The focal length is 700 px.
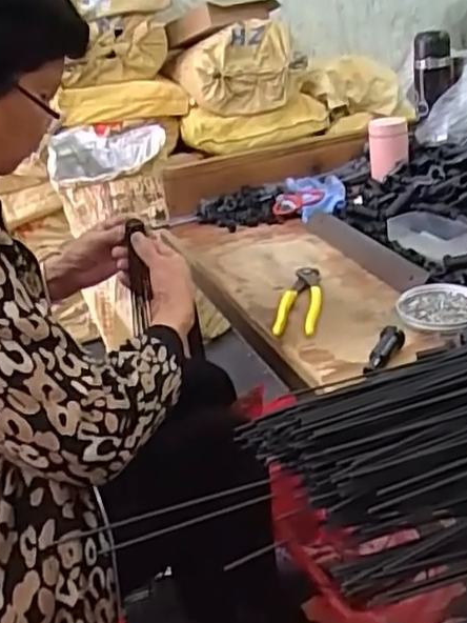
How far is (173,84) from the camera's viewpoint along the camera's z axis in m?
2.17

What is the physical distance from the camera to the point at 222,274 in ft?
3.07

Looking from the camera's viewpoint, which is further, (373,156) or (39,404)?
(373,156)

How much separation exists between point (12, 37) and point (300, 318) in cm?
42.4

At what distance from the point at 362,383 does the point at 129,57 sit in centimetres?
179.9

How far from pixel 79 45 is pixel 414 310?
17.74 inches

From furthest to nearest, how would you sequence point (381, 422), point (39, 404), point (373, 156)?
point (373, 156)
point (381, 422)
point (39, 404)

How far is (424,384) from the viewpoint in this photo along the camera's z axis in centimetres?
65.9

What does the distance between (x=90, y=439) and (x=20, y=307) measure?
13.5 cm

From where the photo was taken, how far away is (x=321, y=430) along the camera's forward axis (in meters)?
0.70

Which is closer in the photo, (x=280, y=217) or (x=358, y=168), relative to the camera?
(x=280, y=217)

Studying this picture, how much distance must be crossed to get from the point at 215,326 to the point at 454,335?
1.57m

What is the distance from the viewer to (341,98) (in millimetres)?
2197

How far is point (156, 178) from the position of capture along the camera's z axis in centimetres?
189.7

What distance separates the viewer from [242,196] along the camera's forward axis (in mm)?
1139

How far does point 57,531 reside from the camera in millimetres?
707

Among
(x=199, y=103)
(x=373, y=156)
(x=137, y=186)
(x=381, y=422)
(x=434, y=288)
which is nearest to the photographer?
(x=381, y=422)

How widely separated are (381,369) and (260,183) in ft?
2.04

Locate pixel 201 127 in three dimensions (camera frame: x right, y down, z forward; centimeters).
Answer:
(-10.3, -58.9, 220.2)

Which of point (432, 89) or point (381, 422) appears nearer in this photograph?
point (381, 422)

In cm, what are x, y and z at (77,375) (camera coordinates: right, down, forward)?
(-14.4, 5.8, 65.0)

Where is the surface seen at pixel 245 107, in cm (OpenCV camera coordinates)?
(3.8, -64.1, 215.7)

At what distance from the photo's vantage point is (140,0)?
6.988ft
